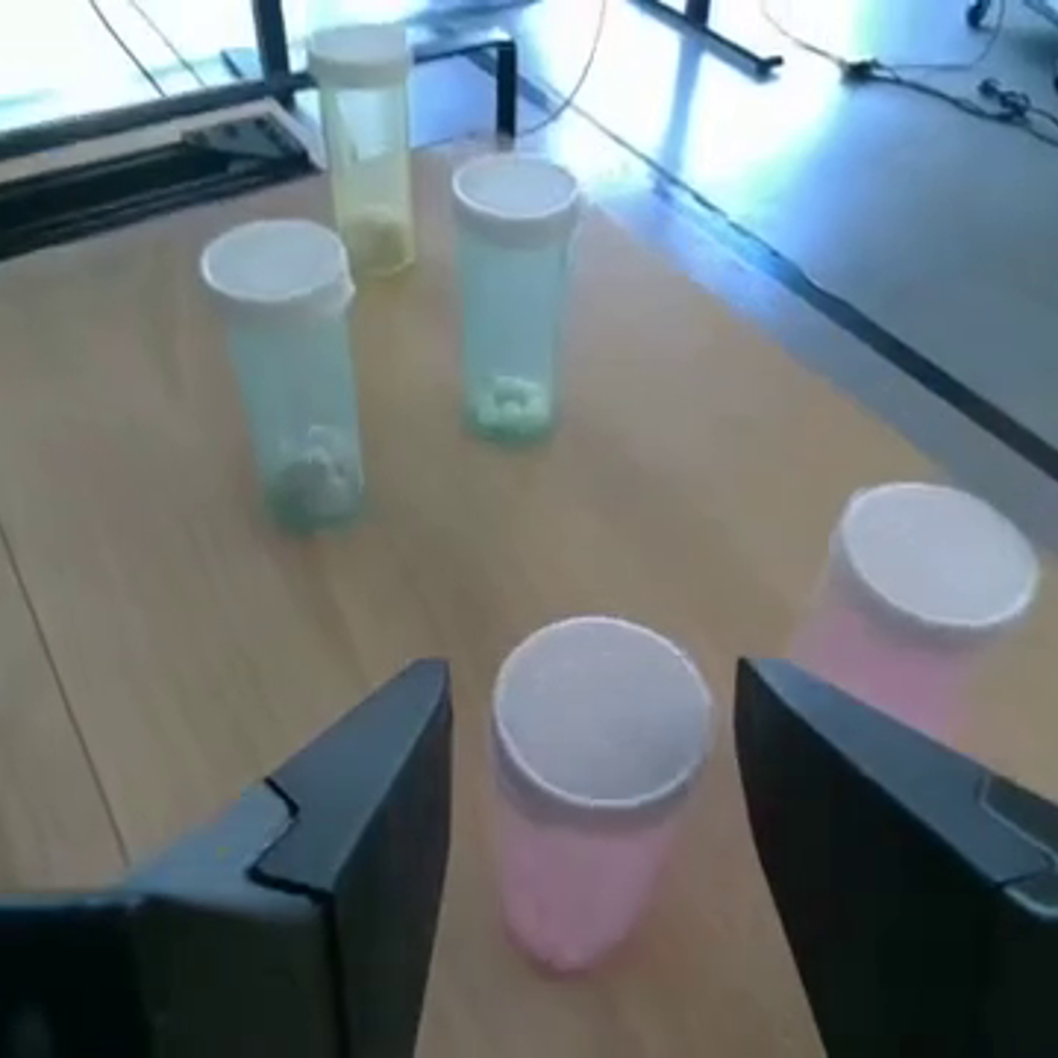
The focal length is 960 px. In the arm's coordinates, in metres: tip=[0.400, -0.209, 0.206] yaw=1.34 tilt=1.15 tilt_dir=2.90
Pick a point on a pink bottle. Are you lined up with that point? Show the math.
Pink bottle: pixel (601, 692)
Going straight down, the gripper lands at: (612, 705)
Offset right in the picture ≈ -0.001 m
Offset up in the picture ≈ 0.002 m
Picture right, in the arm's axes = (cos(yaw), sin(yaw)) = (cos(1.34), sin(1.34)) = (0.229, 0.973)
Picture up, in the arm's axes = (-sin(yaw), cos(yaw)) = (-0.973, 0.229)
Move = offset right · picture right + offset up · picture up = -0.001 · (0.229, 0.973) + 0.002 · (-0.973, 0.229) = (-0.002, -0.001) m
Goal = tip + move = (0.400, -0.209) + (-0.002, -0.001) = (0.398, -0.210) m
Distance to move = √((-0.002)² + (-0.001)²) = 0.002 m
Lined up (within 0.02 m)? 0.002 < 0.02, so yes
